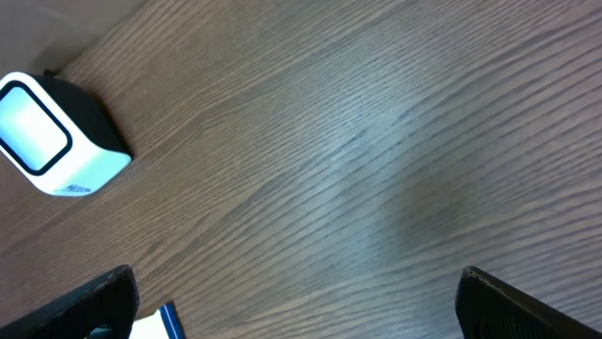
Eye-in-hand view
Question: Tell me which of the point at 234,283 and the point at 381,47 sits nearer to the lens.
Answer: The point at 381,47

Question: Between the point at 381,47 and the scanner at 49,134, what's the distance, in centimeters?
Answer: 34.0 cm

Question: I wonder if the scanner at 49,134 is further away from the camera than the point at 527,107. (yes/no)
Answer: Yes

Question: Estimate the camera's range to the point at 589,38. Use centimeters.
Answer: 26.3 cm

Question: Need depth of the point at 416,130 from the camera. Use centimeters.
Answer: 30.0 cm

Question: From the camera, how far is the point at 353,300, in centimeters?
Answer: 32.0 cm

